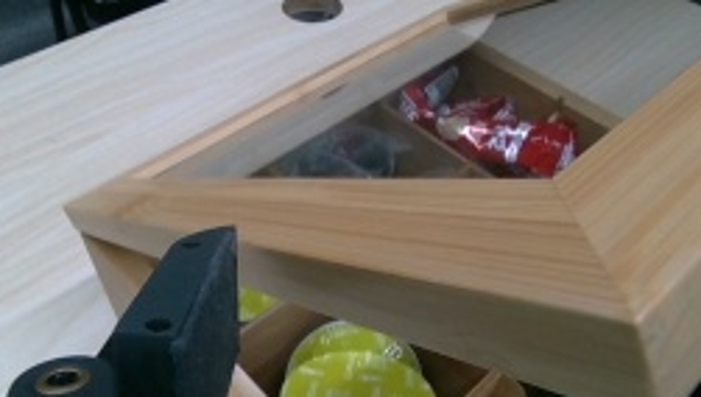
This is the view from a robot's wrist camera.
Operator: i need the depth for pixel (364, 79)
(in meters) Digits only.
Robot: 0.301
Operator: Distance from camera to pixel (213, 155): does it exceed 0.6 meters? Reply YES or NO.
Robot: NO
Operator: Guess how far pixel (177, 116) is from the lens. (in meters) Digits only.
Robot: 0.403
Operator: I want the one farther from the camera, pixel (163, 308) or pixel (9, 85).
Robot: pixel (9, 85)
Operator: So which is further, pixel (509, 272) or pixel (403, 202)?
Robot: pixel (403, 202)
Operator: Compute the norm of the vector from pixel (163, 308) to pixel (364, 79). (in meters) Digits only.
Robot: 0.236
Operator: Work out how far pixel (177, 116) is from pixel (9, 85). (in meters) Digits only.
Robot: 0.127
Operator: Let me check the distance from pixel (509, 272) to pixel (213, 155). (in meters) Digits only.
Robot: 0.201
